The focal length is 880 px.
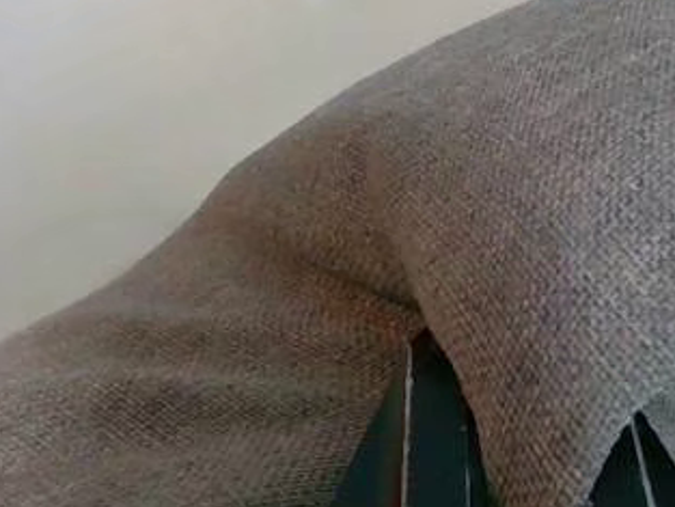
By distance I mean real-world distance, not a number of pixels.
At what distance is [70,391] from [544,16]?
83 mm

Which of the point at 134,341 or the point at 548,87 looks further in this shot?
the point at 134,341

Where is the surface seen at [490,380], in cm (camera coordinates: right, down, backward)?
(1.4, 1.2, -8.0)

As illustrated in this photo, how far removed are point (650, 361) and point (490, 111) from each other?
3.9 centimetres

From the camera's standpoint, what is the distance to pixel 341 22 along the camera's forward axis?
15.59 inches

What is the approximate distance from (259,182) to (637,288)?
84 mm

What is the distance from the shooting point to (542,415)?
7.4cm

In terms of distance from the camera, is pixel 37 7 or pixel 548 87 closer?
pixel 548 87

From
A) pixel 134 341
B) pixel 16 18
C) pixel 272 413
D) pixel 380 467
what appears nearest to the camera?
pixel 380 467

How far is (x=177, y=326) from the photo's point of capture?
134mm

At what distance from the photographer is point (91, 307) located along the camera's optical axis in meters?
0.152

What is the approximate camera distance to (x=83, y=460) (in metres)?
0.110

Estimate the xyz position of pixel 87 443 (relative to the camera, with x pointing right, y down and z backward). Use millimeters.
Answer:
(-30, 23, -113)

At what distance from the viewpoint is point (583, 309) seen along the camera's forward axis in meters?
0.074

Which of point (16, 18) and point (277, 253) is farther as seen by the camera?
point (16, 18)

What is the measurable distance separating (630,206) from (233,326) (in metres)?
0.067

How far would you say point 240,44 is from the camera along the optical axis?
382 mm

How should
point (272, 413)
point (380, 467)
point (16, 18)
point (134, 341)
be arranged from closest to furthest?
point (380, 467)
point (272, 413)
point (134, 341)
point (16, 18)

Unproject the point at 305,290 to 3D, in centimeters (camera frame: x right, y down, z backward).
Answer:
(-0.4, 0.5, -13.0)

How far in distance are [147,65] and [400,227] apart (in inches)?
11.19

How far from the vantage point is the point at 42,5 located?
0.337 metres

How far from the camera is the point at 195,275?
0.483ft
